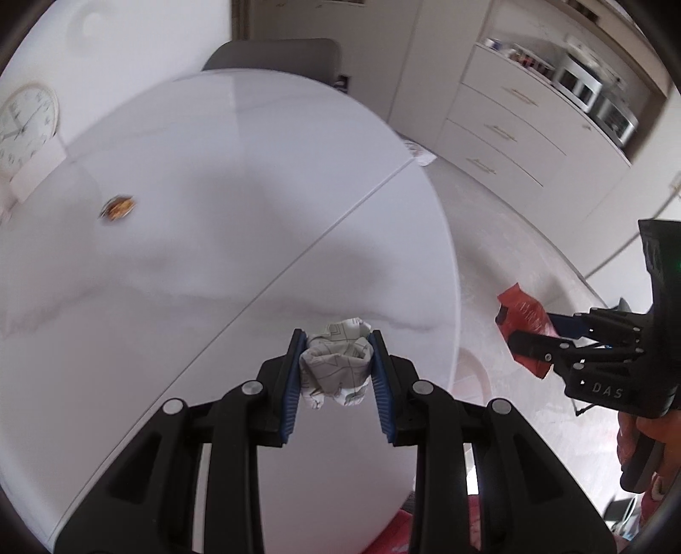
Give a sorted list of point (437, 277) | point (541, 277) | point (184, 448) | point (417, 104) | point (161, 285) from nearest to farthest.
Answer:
point (184, 448) < point (161, 285) < point (437, 277) < point (541, 277) < point (417, 104)

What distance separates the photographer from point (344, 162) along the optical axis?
0.365m

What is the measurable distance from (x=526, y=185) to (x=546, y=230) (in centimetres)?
38.0

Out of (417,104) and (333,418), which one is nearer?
(333,418)

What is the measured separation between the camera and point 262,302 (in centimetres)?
24.7

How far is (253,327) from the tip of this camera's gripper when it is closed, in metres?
0.130

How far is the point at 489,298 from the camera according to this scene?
1179mm

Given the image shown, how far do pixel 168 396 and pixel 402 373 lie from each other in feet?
0.719

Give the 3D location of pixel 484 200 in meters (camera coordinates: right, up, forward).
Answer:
(1.028, 0.524, 1.546)

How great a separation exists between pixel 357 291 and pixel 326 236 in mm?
74

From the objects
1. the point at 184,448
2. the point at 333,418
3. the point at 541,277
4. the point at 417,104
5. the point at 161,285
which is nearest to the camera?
the point at 184,448

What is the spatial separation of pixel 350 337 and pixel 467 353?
0.477 metres

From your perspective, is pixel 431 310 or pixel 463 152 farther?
pixel 463 152

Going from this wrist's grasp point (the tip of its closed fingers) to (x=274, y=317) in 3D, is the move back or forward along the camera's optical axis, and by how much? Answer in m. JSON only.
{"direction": "forward", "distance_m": 0.111}

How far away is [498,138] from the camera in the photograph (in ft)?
4.176

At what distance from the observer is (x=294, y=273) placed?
0.267 metres

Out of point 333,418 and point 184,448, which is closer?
point 184,448

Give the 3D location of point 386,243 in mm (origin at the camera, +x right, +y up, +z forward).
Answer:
(59, 39, 300)

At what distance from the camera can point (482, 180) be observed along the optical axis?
1563 mm

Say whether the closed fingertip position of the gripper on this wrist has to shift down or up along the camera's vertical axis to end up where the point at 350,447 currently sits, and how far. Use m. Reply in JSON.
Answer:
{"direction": "down", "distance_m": 0.112}

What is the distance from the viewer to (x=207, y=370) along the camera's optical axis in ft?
0.683

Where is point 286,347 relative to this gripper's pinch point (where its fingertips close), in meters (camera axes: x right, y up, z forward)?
(-0.044, -0.029, 0.100)

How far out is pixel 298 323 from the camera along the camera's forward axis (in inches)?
9.52

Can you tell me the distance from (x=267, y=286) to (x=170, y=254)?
12.7cm

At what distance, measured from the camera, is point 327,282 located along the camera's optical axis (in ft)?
0.875

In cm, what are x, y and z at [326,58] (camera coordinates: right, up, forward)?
(-2.7, 64.8, 57.9)

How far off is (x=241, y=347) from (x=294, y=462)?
11.4 centimetres
